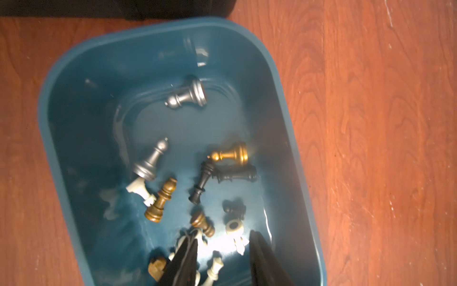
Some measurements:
Per the end effector's camera, does it need to go up or down to point at the blue storage box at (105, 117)?
[A] down [B] up
B
In this image, how far are the gripper's fingertips from the white pawn at (137, 187)?
[A] 10.6 centimetres [B] 3.2 centimetres [C] 19.3 centimetres [D] 5.8 centimetres
A
Gripper needs to go left or right to reach the blue storage box?
[A] right [B] left
B
What depth would a depth sensor at the camera report for the blue storage box?
[A] 9.3 centimetres [B] 5.7 centimetres [C] 15.2 centimetres
C
